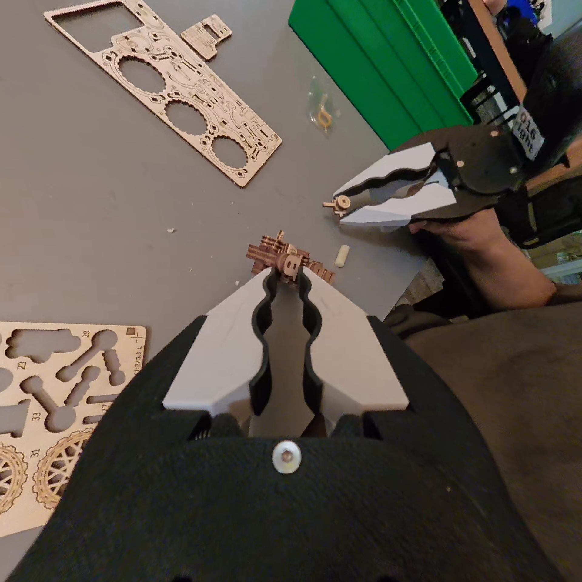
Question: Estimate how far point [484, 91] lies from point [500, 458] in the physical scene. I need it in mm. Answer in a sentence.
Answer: That's roughly 2518 mm.

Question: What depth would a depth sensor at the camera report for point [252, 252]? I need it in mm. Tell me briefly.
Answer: About 158 mm from the camera.

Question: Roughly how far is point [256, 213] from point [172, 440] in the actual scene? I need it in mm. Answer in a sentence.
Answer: It's about 196 mm.

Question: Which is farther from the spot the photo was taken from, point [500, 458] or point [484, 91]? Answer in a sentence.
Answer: Point [484, 91] is the more distant one.

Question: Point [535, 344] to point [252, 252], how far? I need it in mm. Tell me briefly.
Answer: Close to 274 mm.

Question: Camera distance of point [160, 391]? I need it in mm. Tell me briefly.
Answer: Somewhere near 67 mm.

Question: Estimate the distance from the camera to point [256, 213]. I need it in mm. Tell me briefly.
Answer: Estimated at 222 mm.

